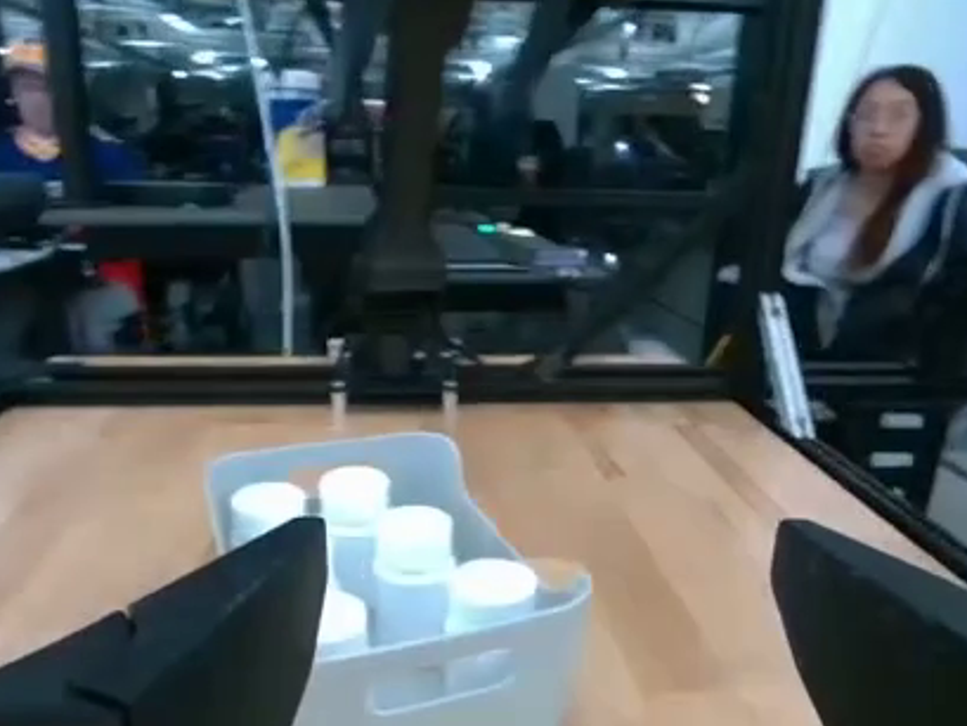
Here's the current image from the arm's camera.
Can the hand, opened 0.7 inches, get around the white cap @ column 353, row 485? True or false?
False
How far does the camera sit from the white cap @ column 353, row 485?
15.9 inches
